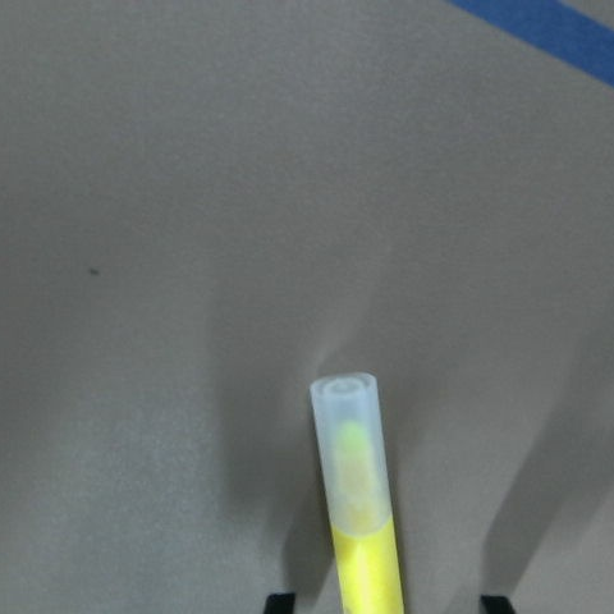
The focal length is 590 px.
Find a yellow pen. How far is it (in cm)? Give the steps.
Pixel: (356, 513)
Edges: (327, 499), (389, 492)
Apparent size = √((389 − 327)² + (499 − 492)²) = 62 px
Real size ≈ 1.5 cm
Distance = focal length × real size / apparent size = 590 × 1.5 / 62 = 14.3 cm
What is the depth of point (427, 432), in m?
0.150
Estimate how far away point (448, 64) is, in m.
0.129
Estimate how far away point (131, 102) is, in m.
0.129
